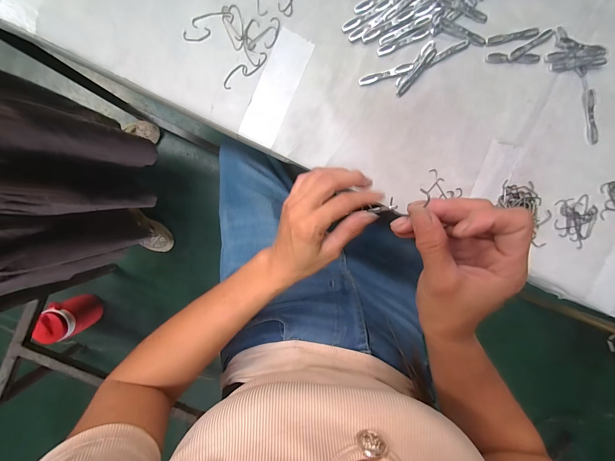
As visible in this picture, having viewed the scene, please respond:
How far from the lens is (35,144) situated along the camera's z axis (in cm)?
45.1

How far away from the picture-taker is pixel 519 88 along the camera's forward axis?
0.348 m

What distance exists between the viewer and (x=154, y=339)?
278 millimetres

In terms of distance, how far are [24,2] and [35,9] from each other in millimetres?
11

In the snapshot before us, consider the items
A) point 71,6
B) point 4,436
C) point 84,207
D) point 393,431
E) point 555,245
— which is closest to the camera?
point 393,431

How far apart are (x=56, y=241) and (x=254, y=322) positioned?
483mm

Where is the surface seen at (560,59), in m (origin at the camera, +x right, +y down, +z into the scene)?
(0.322, -0.218, 0.345)

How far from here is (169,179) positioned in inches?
42.11

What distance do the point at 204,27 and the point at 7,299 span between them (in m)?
0.817

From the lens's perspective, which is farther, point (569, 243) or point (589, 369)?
point (589, 369)

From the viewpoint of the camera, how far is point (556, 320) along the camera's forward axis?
1.278 metres

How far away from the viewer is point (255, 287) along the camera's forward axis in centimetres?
27.8

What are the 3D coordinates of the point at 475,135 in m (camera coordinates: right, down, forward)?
(0.216, -0.122, 0.350)

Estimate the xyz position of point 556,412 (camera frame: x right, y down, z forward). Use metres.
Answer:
(1.220, 0.891, 1.330)

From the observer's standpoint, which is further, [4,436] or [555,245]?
[4,436]

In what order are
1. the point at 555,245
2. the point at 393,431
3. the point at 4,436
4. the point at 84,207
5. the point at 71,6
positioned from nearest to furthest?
the point at 393,431
the point at 71,6
the point at 555,245
the point at 84,207
the point at 4,436

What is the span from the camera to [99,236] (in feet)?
2.170

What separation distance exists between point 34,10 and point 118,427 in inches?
18.12

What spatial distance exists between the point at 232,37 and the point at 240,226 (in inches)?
9.90

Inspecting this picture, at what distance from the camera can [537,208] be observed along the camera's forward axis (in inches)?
14.10

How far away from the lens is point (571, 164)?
1.197ft

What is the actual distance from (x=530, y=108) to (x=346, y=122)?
242mm

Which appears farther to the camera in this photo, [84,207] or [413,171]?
[84,207]
